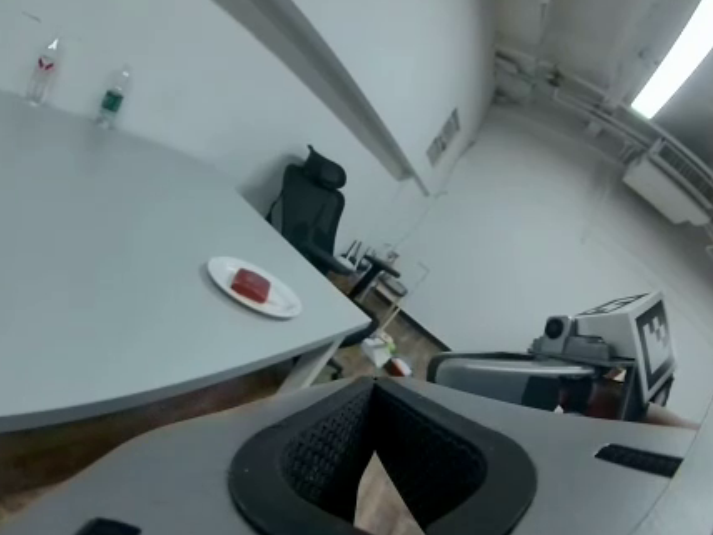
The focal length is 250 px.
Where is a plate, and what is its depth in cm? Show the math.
Pixel: (229, 272)
Endpoints: (207, 265), (300, 311)
Apparent span = √((300 − 207)² + (311 − 265)²) = 104 px
Real span ≈ 17.2 cm
Depth = focal length × real span / apparent span = 250 × 17.2 / 104 = 41.3 cm
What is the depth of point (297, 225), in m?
1.27
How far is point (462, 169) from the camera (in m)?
2.88
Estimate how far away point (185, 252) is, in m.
0.37
